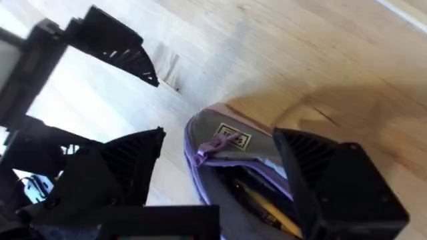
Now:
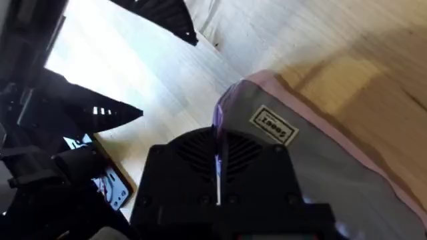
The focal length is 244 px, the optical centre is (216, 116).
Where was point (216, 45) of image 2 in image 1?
[177, 89]
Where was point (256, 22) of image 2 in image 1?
[207, 70]
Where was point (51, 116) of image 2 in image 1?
[40, 150]
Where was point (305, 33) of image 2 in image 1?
[243, 75]
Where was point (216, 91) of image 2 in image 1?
[180, 126]
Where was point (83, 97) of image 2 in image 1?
[68, 133]
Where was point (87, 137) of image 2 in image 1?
hidden
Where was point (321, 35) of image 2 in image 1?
[254, 76]
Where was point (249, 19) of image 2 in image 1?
[201, 68]
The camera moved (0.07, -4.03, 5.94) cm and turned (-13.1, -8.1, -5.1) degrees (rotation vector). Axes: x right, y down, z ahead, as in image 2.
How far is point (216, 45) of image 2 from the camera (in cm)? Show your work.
In image 1: (177, 89)
Lens distortion: small
With the camera's turn undone = (177, 89) rotated by (13.1, 8.1, 5.1) degrees = (216, 29)
Parallax in y = 29 − 45 = -16 px
Pixels from centre = 29 − 116 = -87 px
Depth = (focal length × move down − pixels from centre × move ahead) / parallax = (244 × (-4.03) − (-87) × 5.94) / (-16) = (-983.32 − (-516.78)) / (-16) = -466.54 / (-16) = 29.2 cm
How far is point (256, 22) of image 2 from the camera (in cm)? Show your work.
In image 1: (207, 70)
Lens distortion: small
With the camera's turn undone = (207, 70) rotated by (13.1, 8.1, 5.1) degrees = (249, 9)
Parallax in y = 9 − 22 = -13 px
Pixels from centre = 9 − 116 = -107 px
Depth = (focal length × move down − pixels from centre × move ahead) / parallax = (244 × (-4.03) − (-107) × 5.94) / (-13) = (-983.32 − (-635.58)) / (-13) = -347.74 / (-13) = 26.7 cm
